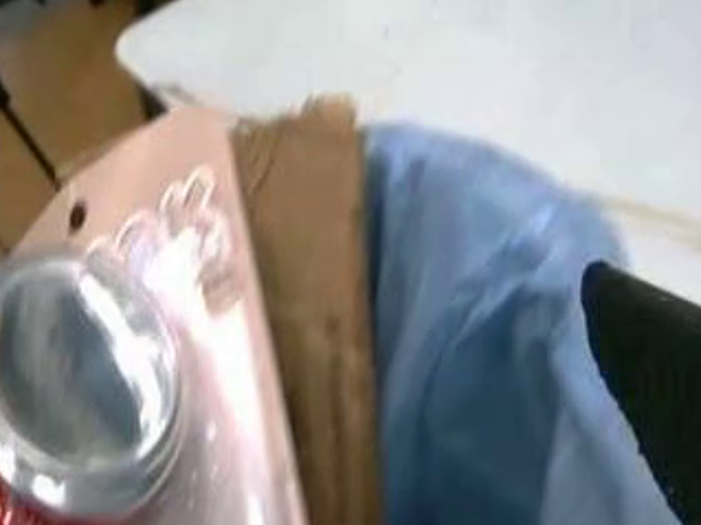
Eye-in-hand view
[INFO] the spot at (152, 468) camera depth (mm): 145
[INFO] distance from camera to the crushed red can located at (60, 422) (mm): 147
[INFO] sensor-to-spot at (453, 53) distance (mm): 467
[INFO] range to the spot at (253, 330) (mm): 160
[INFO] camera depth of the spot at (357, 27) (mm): 501
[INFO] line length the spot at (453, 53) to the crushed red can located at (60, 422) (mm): 366
